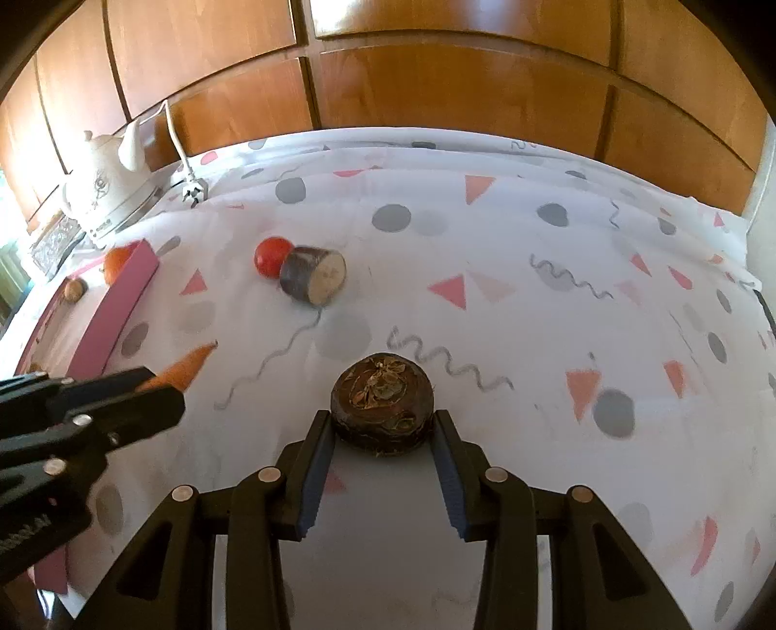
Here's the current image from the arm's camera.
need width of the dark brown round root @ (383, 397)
roughly 4 centimetres
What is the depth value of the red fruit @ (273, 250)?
roughly 18 centimetres
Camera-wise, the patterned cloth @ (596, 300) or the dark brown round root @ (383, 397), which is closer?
the dark brown round root
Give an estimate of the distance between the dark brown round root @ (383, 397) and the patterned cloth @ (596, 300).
roughly 16 centimetres
